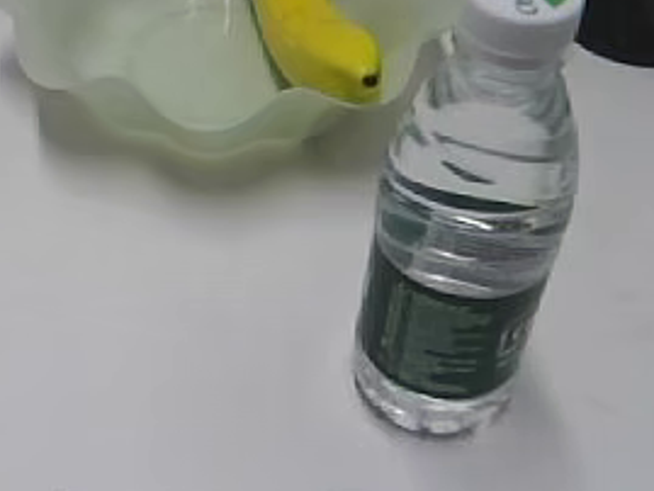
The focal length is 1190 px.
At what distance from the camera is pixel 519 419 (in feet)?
1.456

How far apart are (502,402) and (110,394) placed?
140 mm

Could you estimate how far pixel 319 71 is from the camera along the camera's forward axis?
0.494m

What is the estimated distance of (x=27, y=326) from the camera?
45.1 cm

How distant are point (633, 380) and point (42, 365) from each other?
0.718ft

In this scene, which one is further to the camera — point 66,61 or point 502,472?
point 66,61

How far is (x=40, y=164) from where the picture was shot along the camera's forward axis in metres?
0.517

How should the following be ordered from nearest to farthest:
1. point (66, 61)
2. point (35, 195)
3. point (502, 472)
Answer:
point (502, 472) < point (35, 195) < point (66, 61)

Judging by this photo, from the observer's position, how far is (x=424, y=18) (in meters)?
0.540

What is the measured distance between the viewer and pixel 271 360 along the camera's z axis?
0.451 meters

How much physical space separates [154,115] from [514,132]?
0.624 feet

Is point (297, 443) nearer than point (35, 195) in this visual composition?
Yes

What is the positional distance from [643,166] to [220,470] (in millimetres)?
244

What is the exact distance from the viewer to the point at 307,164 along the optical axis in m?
0.531

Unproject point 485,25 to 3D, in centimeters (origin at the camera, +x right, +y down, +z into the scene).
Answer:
(4.1, -5.8, 32.6)

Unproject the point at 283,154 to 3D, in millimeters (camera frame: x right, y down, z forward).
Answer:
(-19, -41, 533)

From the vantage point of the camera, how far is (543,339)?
18.56 inches

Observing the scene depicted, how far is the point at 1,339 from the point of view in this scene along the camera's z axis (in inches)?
17.58

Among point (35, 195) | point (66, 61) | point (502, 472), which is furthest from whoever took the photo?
point (66, 61)

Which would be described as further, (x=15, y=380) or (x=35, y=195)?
(x=35, y=195)

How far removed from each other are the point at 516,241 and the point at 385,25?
0.225 meters

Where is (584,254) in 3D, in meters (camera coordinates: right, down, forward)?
(0.103, 0.004, 0.506)

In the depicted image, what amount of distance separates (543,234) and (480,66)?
0.059m
